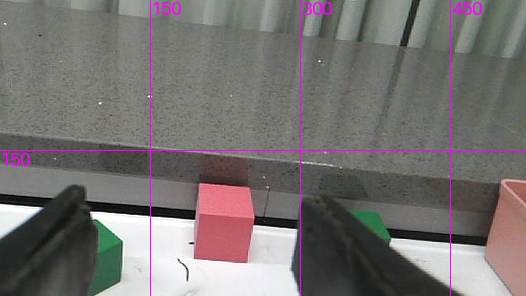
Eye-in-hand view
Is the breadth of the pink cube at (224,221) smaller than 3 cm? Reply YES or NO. NO
